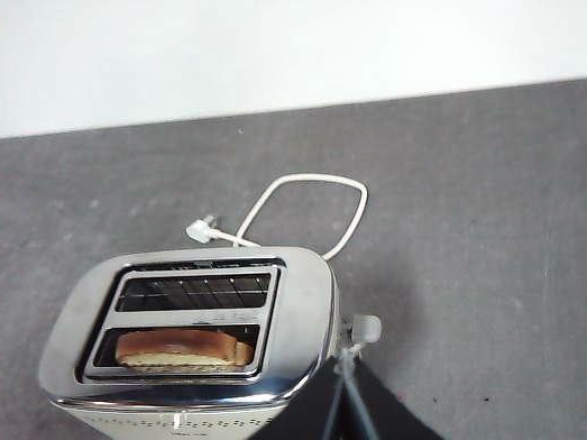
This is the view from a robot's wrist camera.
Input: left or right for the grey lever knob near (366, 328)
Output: Right
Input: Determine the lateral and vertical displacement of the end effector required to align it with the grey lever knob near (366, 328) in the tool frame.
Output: Right by 1.3 centimetres and down by 13.8 centimetres
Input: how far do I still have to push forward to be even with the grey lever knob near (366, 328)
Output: 27.9 centimetres
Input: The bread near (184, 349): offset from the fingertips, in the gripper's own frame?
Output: Left by 12.0 centimetres, down by 11.5 centimetres and forward by 20.4 centimetres
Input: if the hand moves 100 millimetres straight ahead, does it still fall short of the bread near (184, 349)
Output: Yes
